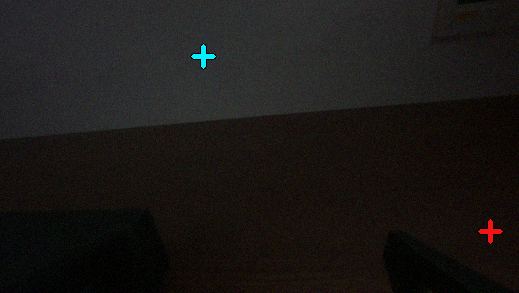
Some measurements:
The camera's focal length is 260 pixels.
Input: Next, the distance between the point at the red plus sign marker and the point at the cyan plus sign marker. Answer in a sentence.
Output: The distance is about 55.1 centimetres.
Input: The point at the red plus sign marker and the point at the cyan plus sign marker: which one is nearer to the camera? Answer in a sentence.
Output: The nearer one is the point at the red plus sign marker.
